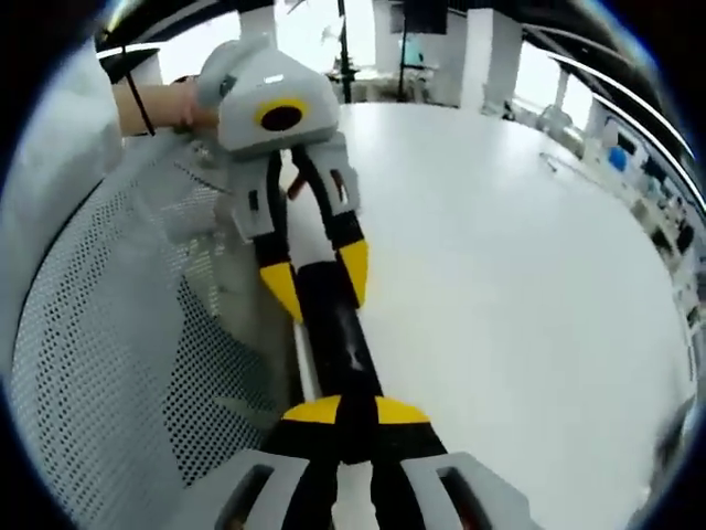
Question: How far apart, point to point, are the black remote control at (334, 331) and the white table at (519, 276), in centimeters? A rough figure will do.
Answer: Best guess: 19cm.

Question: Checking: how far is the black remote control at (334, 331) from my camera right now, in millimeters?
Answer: 150mm from the camera.

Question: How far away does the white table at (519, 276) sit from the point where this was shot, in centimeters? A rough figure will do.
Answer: 20cm from the camera.

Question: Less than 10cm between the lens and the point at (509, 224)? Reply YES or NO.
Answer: NO

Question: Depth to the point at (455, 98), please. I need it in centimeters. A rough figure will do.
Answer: It's roughly 263cm from the lens.

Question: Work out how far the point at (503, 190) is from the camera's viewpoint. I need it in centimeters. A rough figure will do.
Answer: I'd estimate 29cm.

